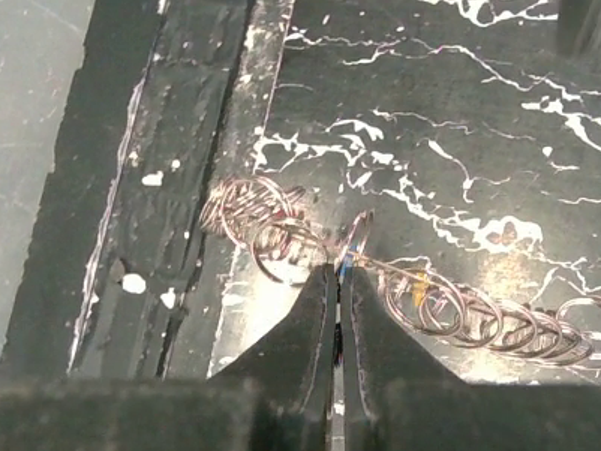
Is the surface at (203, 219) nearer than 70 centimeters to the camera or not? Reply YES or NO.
YES
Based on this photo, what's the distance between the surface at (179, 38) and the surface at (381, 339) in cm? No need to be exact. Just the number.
40
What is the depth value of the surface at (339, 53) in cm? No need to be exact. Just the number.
42
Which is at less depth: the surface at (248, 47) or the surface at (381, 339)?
surface at (381, 339)
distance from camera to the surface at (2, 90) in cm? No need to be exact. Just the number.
47
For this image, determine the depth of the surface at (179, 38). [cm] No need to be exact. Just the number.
44
